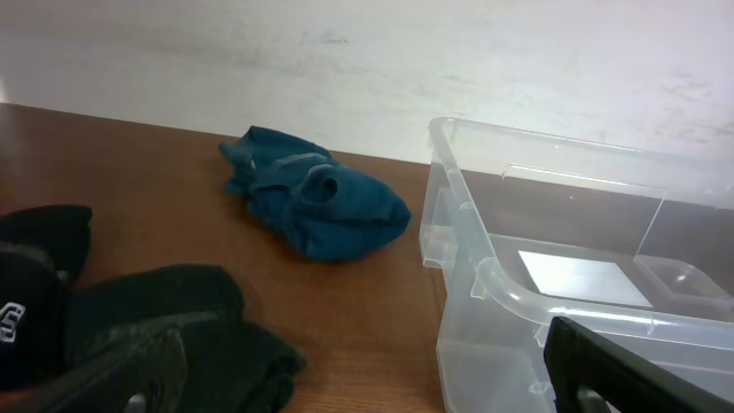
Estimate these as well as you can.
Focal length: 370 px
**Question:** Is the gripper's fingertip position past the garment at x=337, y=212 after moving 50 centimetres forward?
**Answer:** Yes.

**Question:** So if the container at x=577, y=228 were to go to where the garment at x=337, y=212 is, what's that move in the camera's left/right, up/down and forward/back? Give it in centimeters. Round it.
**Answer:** Left 29 centimetres, up 2 centimetres, back 9 centimetres.

